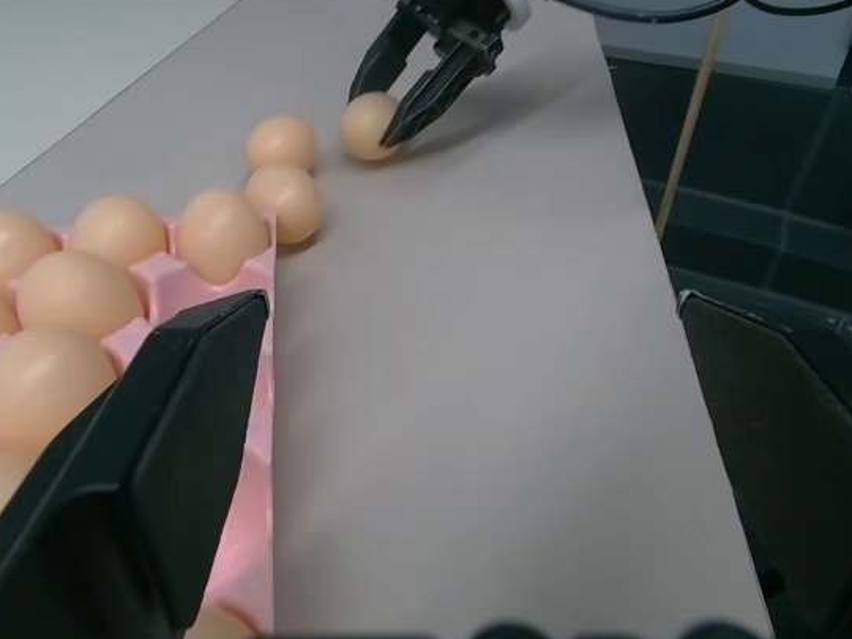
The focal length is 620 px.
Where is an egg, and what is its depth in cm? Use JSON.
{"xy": [70, 291], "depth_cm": 20.6}
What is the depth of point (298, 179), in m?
0.315
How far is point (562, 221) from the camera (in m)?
0.332
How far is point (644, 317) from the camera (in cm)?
26.9
